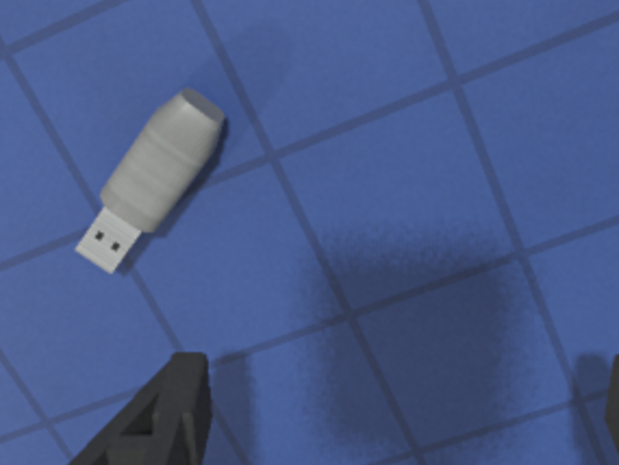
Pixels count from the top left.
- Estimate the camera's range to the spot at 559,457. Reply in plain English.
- Looks like 7.9 inches.
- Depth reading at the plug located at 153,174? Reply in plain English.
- It's roughly 6.7 inches from the lens.
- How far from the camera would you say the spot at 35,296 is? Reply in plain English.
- Estimated at 7.7 inches.
